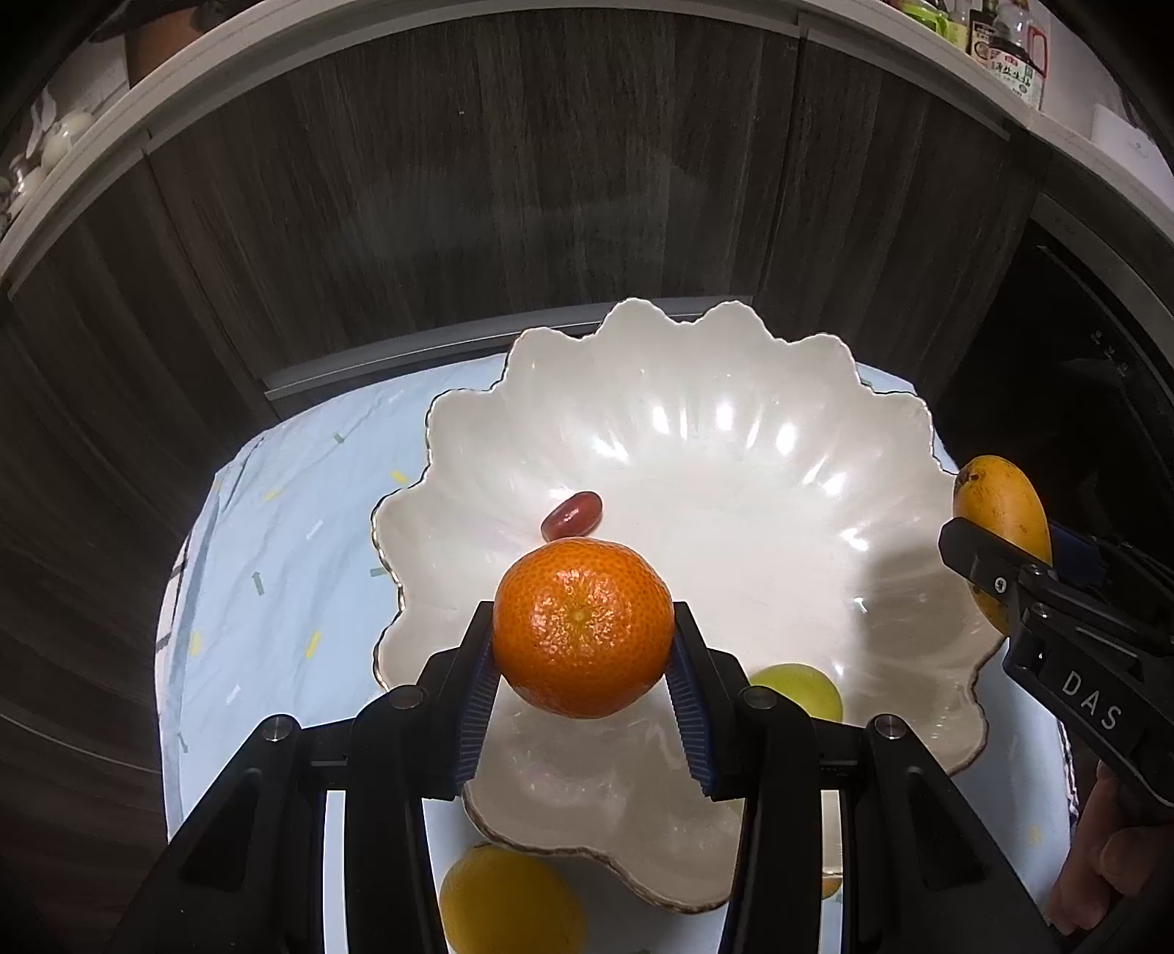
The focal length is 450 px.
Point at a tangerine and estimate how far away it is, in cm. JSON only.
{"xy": [585, 621], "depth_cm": 9.3}
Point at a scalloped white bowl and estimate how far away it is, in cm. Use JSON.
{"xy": [784, 494], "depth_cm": 24.0}
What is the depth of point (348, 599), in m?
0.22
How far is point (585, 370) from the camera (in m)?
0.24
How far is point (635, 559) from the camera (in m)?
0.11
